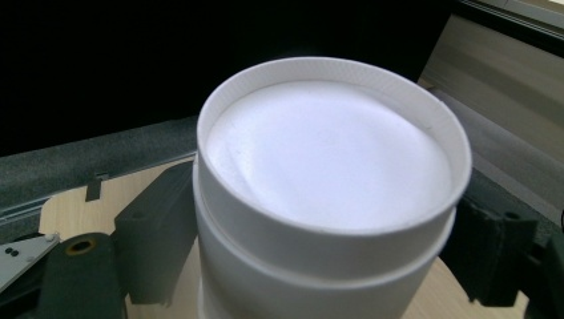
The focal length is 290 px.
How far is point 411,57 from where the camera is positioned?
1.12 meters

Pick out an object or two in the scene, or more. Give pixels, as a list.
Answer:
- uppermost cup [329, 193]

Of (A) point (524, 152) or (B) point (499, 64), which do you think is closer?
(B) point (499, 64)

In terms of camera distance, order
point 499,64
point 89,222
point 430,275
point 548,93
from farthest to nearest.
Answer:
point 499,64 > point 548,93 > point 89,222 > point 430,275

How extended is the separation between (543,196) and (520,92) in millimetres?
514

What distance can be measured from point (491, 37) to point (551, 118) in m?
0.40

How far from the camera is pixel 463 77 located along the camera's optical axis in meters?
1.36

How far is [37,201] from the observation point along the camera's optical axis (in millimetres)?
1218

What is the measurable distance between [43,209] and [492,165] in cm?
175.7

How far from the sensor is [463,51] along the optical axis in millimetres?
1325

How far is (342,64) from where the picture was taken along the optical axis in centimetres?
9.7

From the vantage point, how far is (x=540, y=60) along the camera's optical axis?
1.10 meters

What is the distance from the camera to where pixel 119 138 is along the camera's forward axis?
155.9 cm

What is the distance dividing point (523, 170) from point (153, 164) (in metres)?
1.84

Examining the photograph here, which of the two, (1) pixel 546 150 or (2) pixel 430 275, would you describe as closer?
(2) pixel 430 275

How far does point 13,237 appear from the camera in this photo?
109.4 cm

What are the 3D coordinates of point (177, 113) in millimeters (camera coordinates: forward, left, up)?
(1356, 489, 214)

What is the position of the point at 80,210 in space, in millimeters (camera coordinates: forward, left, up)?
(454, 319, -82)
